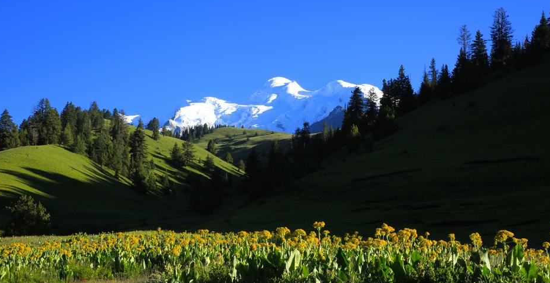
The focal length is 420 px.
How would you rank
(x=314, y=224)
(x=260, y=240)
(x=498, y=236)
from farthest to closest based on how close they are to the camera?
1. (x=260, y=240)
2. (x=314, y=224)
3. (x=498, y=236)

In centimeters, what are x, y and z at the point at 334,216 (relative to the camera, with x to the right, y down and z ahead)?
(666, 829, 4689)

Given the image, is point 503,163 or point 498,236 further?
point 503,163

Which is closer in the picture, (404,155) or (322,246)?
(322,246)

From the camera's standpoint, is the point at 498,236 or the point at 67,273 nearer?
the point at 498,236

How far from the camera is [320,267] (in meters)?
7.68

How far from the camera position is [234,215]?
61859mm

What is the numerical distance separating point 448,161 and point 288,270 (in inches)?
2330

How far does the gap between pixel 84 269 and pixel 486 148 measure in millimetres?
64903

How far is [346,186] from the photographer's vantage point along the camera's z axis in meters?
60.5

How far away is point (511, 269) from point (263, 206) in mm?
57605

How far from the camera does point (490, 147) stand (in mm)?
64582

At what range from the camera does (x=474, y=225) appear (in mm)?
33424

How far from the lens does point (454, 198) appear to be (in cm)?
4588

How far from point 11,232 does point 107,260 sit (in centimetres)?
5844

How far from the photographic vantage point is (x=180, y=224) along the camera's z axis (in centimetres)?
6761

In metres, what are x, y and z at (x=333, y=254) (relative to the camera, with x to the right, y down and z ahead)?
(1.31, 2.54, 9.45)

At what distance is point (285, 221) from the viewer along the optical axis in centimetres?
4912

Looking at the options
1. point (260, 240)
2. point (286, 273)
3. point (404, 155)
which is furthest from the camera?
point (404, 155)

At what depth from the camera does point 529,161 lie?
5181cm

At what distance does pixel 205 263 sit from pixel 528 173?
48.0m

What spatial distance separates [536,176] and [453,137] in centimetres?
3155

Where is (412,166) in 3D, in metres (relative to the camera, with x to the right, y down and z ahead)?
(20.48, 3.73, 62.68)
